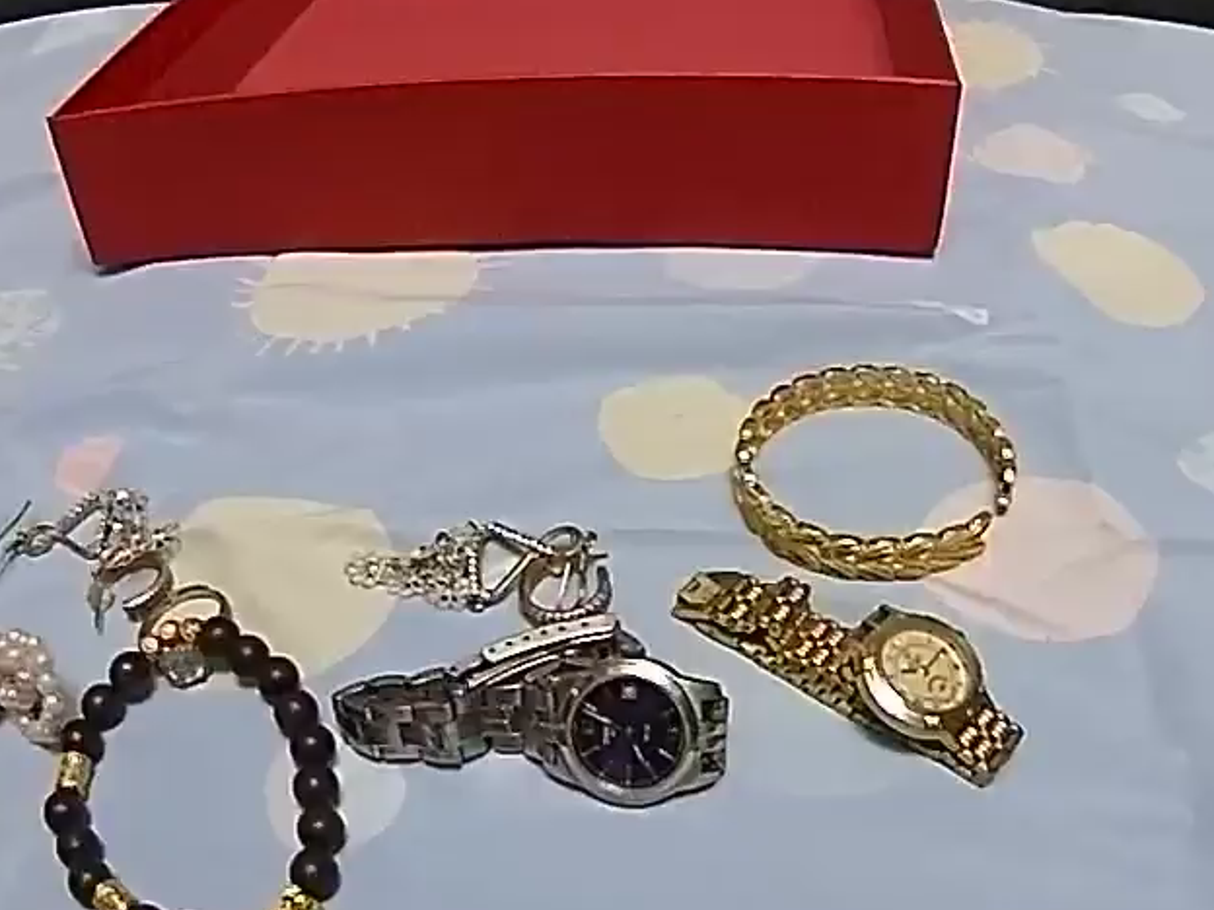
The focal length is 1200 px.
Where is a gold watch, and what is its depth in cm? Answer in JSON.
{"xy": [905, 671], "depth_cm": 20.0}
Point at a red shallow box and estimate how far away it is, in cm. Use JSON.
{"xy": [428, 117], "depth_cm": 26.8}
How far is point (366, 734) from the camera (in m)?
0.195
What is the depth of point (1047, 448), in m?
0.249
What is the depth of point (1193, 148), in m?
0.349
